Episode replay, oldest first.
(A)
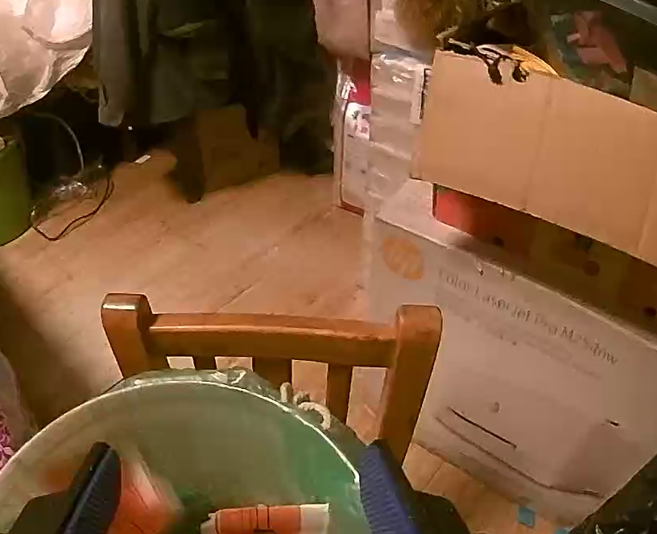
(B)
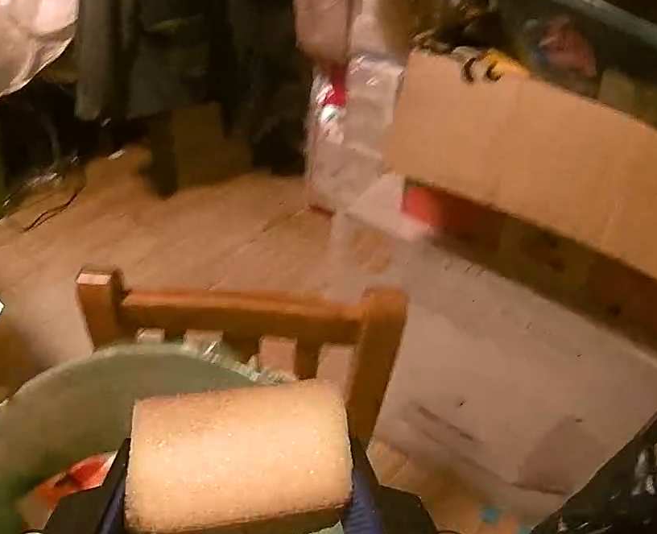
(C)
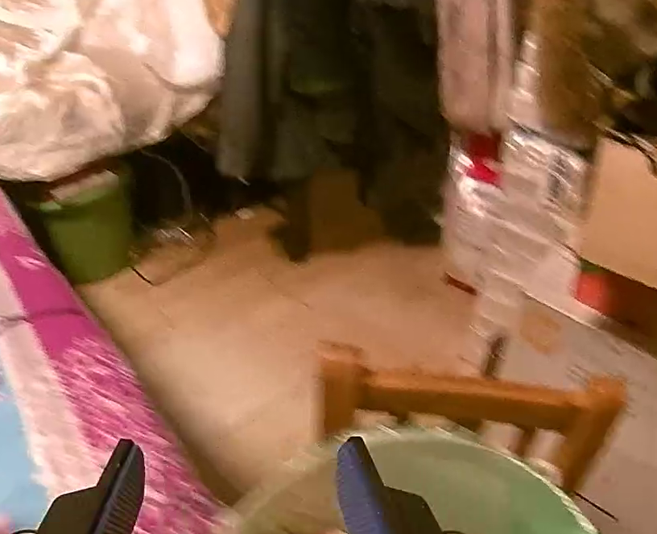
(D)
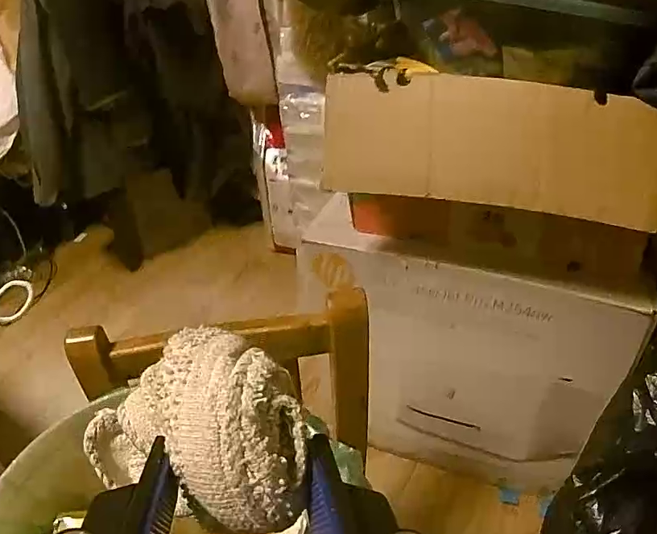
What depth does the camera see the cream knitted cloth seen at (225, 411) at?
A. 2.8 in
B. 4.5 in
B
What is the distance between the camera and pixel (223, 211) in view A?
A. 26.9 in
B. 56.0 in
B
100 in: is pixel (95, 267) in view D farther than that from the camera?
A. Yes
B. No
B
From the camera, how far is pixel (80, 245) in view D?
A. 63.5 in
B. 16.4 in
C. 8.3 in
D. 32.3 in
A
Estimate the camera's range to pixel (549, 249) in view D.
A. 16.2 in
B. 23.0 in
B
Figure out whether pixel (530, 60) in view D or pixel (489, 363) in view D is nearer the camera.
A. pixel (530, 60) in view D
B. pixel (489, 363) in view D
A
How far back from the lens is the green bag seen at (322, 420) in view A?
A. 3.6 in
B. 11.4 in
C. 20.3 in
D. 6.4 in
B
